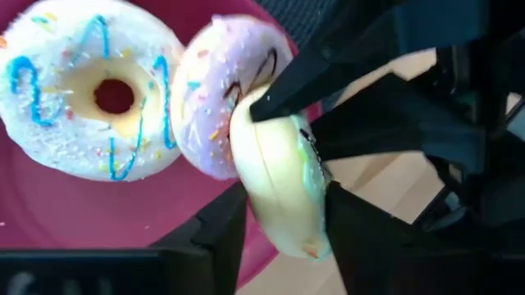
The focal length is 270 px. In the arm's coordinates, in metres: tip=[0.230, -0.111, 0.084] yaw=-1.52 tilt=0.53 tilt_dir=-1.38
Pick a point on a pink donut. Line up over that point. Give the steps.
Pink donut: pixel (208, 90)
Going straight down, the gripper lands at: (288, 196)
Offset right in the picture: about -0.026 m
Offset up in the picture: about 0.042 m
Picture right, in the arm's axes = (cos(yaw), sin(yaw)) = (cos(-1.52), sin(-1.52)) = (0.051, -0.999)
Picture up, in the arm's axes = (-sin(yaw), cos(yaw)) = (0.999, 0.051)
Move = offset right * picture right + offset up * picture up = -0.026 * (0.051, -0.999) + 0.042 * (0.999, 0.051) = (0.041, 0.028) m
New position = tip + move = (0.230, -0.111) + (0.041, 0.028) = (0.271, -0.083) m
Length of the move = sqrt(0.041^2 + 0.028^2) = 0.050 m
Lined up before the move (within 0.02 m)? 0.050 >= 0.02, so no
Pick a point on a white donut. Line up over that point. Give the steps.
White donut: pixel (86, 97)
Going straight down, the gripper lands at: (288, 196)
Offset right in the picture: about -0.067 m
Offset up in the picture: about 0.039 m
Picture right, in the arm's axes = (cos(yaw), sin(yaw)) = (cos(-1.52), sin(-1.52)) = (0.051, -0.999)
Picture up, in the arm's axes = (-sin(yaw), cos(yaw)) = (0.999, 0.051)
Move = offset right * picture right + offset up * picture up = -0.067 * (0.051, -0.999) + 0.039 * (0.999, 0.051) = (0.036, 0.069) m
New position = tip + move = (0.230, -0.111) + (0.036, 0.069) = (0.266, -0.042) m
Length of the move = sqrt(0.036^2 + 0.069^2) = 0.078 m
Lined up before the move (within 0.02 m)? 0.078 >= 0.02, so no
